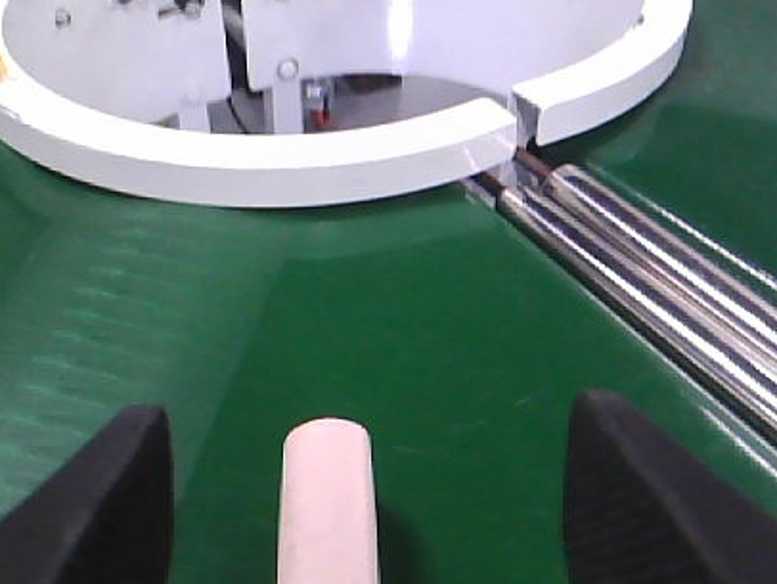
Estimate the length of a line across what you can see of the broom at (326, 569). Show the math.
Actual size ≈ 3.9 cm
Endpoints: (276, 569), (377, 569)
Size in pixels = 377 - 276 = 101 px
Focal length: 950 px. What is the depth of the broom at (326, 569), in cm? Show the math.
Distance from the camera = focal length × actual size / size in pixels = 950 × 3.9 / 101 = 36.7 cm
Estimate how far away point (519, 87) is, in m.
0.686
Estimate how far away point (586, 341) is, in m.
0.534
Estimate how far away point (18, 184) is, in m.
0.662
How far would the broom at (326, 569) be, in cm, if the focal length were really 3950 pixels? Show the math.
Distance from the camera = focal length × actual size / size in pixels = 3950 × 3.9 / 101 = 152.5 cm
